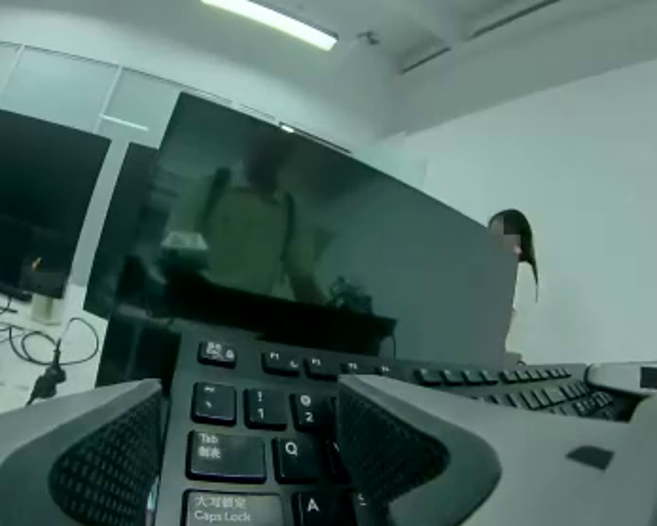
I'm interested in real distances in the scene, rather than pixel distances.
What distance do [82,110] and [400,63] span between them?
360.7 centimetres

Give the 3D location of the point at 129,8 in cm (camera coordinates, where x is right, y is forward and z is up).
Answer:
(-177.5, 169.7, 253.2)

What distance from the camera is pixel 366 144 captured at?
10.130ft

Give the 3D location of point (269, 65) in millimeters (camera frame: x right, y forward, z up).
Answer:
(-499, 2467, 2009)

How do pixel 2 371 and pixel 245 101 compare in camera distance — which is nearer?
pixel 2 371

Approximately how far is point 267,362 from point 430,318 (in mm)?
325

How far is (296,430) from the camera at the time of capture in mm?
98

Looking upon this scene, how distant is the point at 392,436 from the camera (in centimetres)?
7.0

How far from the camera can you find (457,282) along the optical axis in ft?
1.37

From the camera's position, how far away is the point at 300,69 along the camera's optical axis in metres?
2.62

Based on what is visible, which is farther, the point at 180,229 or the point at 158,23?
the point at 158,23

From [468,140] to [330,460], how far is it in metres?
2.46

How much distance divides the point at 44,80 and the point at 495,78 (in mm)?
4038

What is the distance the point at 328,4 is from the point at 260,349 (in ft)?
10.77

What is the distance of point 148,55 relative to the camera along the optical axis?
1.92 meters

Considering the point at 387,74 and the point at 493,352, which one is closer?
the point at 493,352

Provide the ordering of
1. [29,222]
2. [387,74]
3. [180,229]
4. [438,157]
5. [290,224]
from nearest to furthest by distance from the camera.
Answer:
1. [180,229]
2. [290,224]
3. [29,222]
4. [438,157]
5. [387,74]

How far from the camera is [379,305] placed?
1.123 ft

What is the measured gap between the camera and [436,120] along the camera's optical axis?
257.4 centimetres

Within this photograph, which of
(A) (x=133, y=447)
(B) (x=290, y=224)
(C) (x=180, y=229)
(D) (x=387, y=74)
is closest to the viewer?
(A) (x=133, y=447)

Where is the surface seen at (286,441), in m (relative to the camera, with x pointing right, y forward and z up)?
(-0.012, 0.092, -0.063)

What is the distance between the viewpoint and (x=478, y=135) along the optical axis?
2.01 m

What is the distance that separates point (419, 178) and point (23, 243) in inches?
100.85
